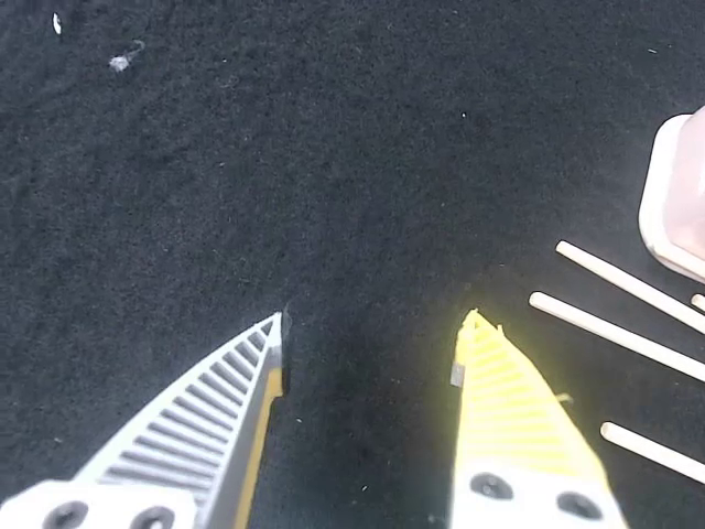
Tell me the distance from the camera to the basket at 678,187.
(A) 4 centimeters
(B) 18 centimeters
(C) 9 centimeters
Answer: (B) 18 centimeters
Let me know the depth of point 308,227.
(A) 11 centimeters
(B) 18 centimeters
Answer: (B) 18 centimeters
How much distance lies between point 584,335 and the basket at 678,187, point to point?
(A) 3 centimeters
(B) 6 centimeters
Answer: (B) 6 centimeters
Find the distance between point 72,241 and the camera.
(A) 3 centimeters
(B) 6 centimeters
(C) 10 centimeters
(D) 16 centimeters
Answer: (D) 16 centimeters
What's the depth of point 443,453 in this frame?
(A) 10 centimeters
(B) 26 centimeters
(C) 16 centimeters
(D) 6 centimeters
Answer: (C) 16 centimeters
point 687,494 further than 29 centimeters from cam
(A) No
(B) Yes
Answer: (A) No
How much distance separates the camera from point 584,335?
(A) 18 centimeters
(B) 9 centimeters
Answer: (A) 18 centimeters
